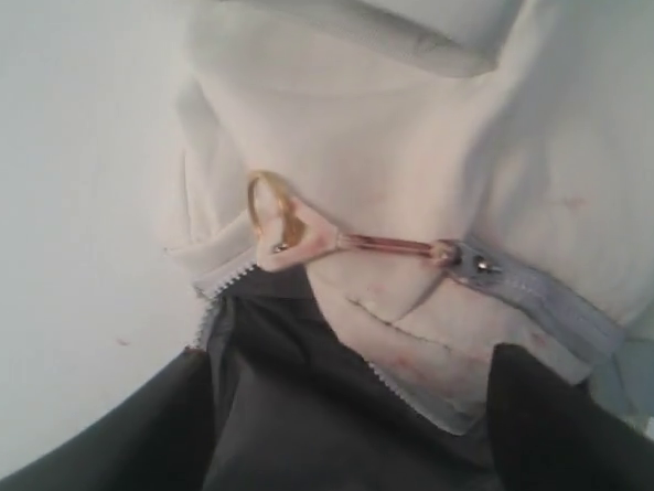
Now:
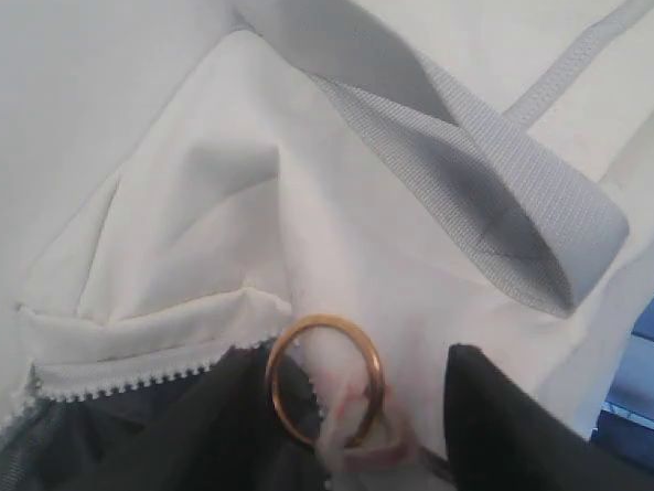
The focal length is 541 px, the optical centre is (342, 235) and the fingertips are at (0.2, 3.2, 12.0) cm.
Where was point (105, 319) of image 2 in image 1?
[207, 237]
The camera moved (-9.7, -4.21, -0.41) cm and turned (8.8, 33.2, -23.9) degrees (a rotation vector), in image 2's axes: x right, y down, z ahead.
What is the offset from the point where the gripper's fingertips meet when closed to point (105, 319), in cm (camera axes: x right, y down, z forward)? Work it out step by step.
Match in image 1: (207, 237)
Lens distortion: small
Corrected for the turn = (207, 237) rotated by (-8.8, -33.2, 23.9) degrees = (-235, 175)
Parallax in x = -235 - 105 = -340 px
Pixels from centre = -235 - 342 = -577 px
Depth = (focal length × move right - pixels from centre × move ahead) / parallax = (541 × (-9.7) - (-577) × (-0.41)) / (-340) = (-5247.7 - 236.57) / (-340) = -5484.27 / (-340) = 16.1 cm
Right of the camera = (x - centre x) × depth / focal length = (105 - 342) × 16.1 / 541 = -7.1 cm
Down from the camera = (y - centre y) × depth / focal length = (319 - 235) × 16.1 / 541 = 2.5 cm
From the fingertips = (right, down, depth) - fingertips = (-7.1, 2.5, 16.1) - (0.2, 3.2, 12.0) = (-7.3, -0.7, 4.1) cm
Would closing now pinch that exact spot? no
